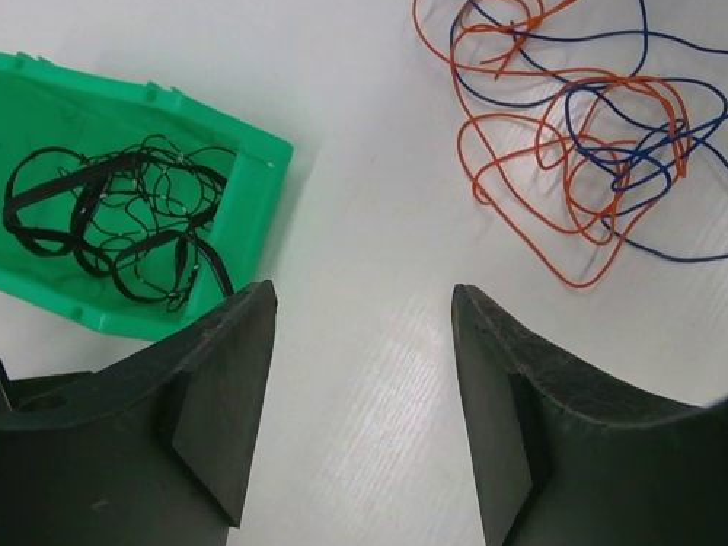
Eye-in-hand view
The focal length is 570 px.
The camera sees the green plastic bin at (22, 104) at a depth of 0.330 m.
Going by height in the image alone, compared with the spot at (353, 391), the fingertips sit higher.
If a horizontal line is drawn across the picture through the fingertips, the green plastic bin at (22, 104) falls above it.
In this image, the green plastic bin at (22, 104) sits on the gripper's left.
